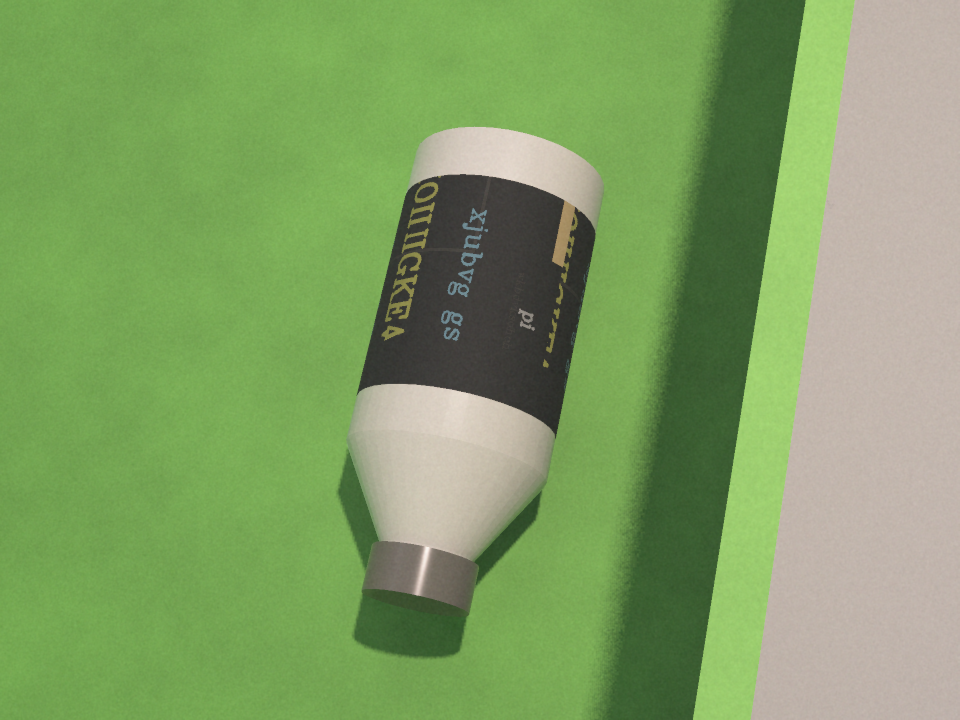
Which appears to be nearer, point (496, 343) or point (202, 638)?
point (496, 343)

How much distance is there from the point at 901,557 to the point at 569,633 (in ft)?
0.316

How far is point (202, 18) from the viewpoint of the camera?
0.499 metres

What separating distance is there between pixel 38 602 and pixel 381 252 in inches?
5.91

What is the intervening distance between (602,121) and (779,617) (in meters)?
0.166

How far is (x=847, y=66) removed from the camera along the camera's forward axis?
0.462 metres

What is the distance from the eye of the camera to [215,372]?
45.3 centimetres

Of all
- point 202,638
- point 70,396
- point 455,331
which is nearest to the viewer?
point 455,331

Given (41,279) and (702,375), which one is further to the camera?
(41,279)

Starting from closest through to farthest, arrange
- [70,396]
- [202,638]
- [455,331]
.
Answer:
[455,331], [202,638], [70,396]

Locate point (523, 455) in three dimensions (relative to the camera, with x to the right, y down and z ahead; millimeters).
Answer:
(12, 25, 384)

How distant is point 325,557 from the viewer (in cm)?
42.8

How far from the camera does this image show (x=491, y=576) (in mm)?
419

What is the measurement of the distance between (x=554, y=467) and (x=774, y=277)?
0.225 m

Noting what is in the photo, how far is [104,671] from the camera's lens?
0.426 metres

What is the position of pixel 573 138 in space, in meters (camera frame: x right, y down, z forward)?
(0.030, -0.071, 0.463)

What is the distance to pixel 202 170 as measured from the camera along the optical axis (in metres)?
0.479

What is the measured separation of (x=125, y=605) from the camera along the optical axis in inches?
17.00

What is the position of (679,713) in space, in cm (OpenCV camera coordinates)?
(5.5, 9.8, 39.9)

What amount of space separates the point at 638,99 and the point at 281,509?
0.567 ft

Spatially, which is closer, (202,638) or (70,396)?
(202,638)

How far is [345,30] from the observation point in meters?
0.489

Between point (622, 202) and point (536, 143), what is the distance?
0.059 m
